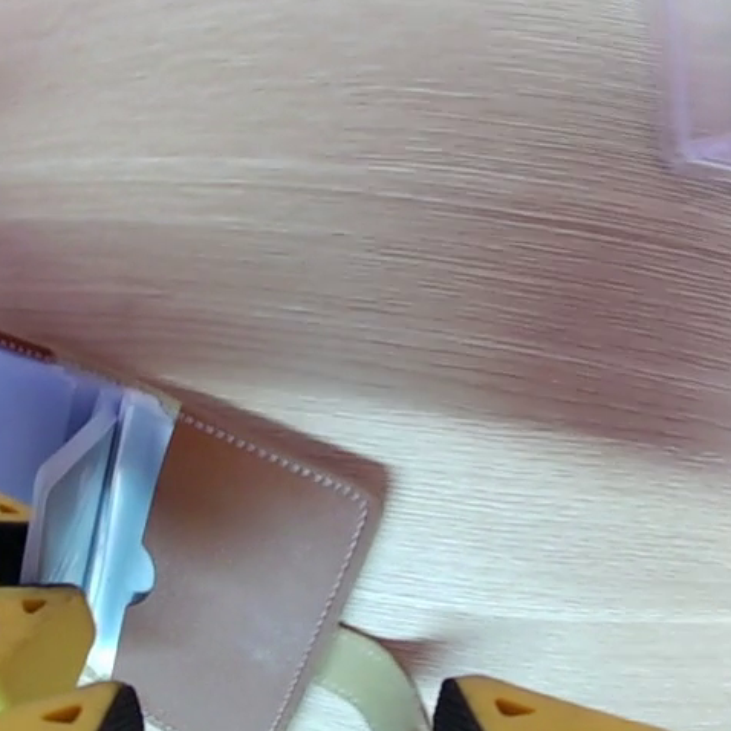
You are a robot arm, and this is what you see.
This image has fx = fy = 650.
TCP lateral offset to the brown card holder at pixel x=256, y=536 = Left: 0.009m
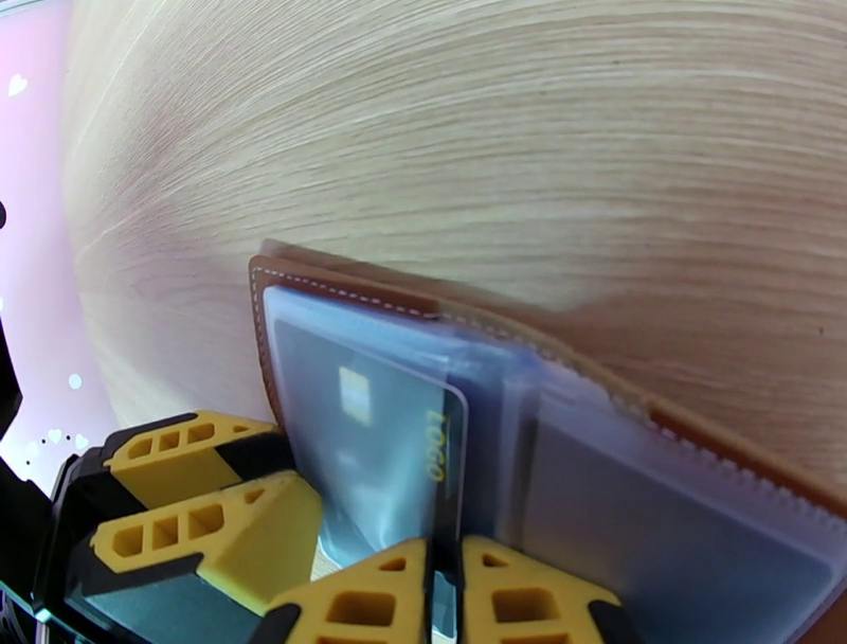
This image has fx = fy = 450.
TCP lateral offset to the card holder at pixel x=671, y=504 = Right: 0.035m
